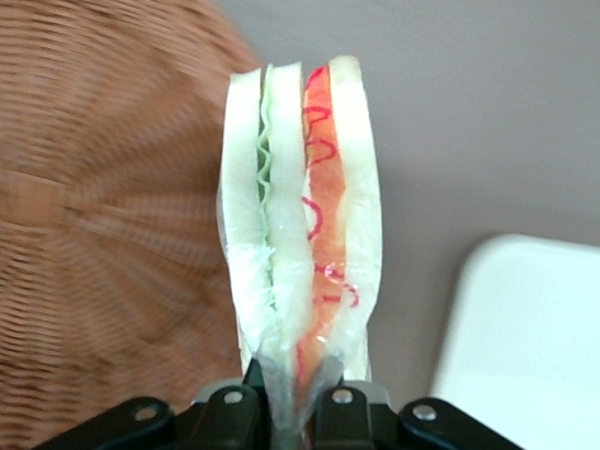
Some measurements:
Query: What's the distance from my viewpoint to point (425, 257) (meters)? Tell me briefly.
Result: I'd say 0.323 meters.
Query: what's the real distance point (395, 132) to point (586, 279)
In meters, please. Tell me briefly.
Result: The distance is about 0.172 meters.
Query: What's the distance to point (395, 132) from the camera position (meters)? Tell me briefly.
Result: It's about 0.301 meters away.
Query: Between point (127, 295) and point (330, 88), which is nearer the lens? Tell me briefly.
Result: The nearer one is point (330, 88).
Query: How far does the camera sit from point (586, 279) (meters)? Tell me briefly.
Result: Roughly 0.328 meters from the viewpoint.
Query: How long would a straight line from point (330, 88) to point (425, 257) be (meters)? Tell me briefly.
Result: Best guess: 0.202 meters.
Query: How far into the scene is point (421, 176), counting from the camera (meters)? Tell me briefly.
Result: I'd estimate 0.309 meters.
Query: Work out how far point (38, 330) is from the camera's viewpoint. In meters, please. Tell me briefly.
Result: Roughly 0.316 meters.
